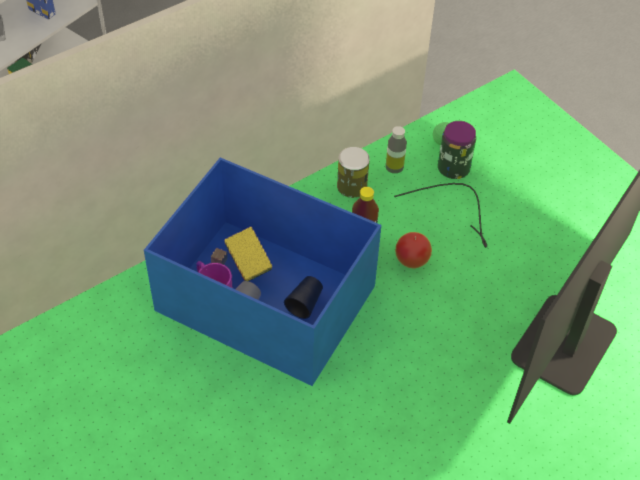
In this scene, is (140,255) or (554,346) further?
(140,255)

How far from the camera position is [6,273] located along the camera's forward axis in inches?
105.65

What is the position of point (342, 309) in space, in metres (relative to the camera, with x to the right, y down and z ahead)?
(0.047, 0.146, 2.174)

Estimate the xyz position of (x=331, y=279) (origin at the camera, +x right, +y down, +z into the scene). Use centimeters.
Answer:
(2.6, 9.0, 237.2)

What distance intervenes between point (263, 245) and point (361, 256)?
0.36 metres

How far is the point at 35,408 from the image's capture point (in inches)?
84.73

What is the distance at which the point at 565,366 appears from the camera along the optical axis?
2.23 m

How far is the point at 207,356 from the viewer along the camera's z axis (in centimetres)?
224.0

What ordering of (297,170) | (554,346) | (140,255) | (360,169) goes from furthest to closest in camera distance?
(297,170) → (140,255) → (360,169) → (554,346)

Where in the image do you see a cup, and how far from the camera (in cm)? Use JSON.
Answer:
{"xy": [304, 297], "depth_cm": 226.1}

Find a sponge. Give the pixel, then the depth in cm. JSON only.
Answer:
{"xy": [248, 254], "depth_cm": 229.7}

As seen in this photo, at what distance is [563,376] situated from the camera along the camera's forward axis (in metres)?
2.22

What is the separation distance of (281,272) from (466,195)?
20.09 inches

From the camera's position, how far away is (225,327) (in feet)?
7.23

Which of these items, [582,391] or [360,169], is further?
[360,169]

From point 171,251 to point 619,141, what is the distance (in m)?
2.09

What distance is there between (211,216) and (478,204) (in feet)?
2.13

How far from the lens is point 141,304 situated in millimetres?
2321

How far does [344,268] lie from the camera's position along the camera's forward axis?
7.760 ft
